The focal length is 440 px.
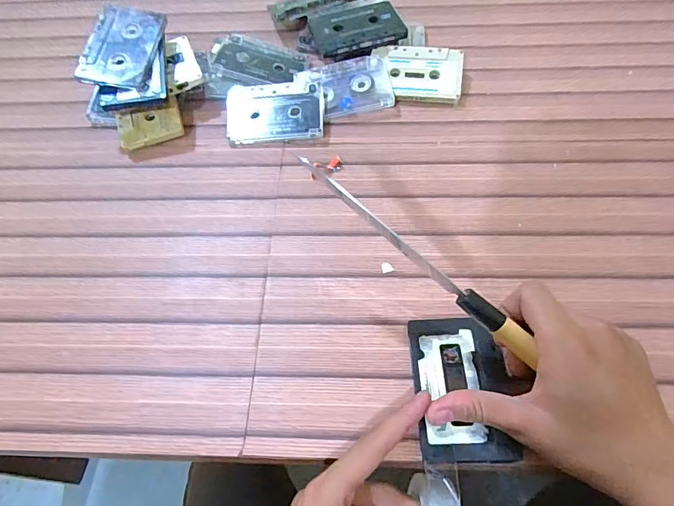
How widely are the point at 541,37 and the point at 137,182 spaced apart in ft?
1.654

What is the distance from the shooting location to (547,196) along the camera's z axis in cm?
40.4

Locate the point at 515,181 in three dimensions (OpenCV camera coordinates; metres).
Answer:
(0.167, -0.067, 0.415)

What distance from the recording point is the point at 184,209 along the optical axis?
1.370 feet

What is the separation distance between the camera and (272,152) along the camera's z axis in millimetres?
452

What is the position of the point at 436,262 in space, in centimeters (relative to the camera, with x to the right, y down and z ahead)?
(8.4, 0.8, 37.1)

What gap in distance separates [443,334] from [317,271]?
0.115m

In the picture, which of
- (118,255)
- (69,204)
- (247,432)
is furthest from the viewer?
(69,204)

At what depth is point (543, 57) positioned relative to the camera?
0.520m

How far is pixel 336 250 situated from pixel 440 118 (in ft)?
0.633

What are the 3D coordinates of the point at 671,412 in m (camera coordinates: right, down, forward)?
(0.230, 0.110, 0.302)

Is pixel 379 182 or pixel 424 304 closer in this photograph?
pixel 424 304

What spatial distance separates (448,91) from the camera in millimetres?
468

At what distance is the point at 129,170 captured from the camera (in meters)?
0.450

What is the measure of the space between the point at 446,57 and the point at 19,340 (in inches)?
19.27

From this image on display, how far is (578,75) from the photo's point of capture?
0.489 meters

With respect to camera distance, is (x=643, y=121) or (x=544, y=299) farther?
(x=643, y=121)

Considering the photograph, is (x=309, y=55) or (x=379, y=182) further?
(x=309, y=55)

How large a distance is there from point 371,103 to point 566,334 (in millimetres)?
313

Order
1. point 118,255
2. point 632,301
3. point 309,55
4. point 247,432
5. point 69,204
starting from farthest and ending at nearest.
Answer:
1. point 309,55
2. point 69,204
3. point 118,255
4. point 632,301
5. point 247,432

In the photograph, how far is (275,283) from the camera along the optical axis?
370mm

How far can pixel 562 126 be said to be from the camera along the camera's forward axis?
17.45 inches

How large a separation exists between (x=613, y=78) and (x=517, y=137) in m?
0.150
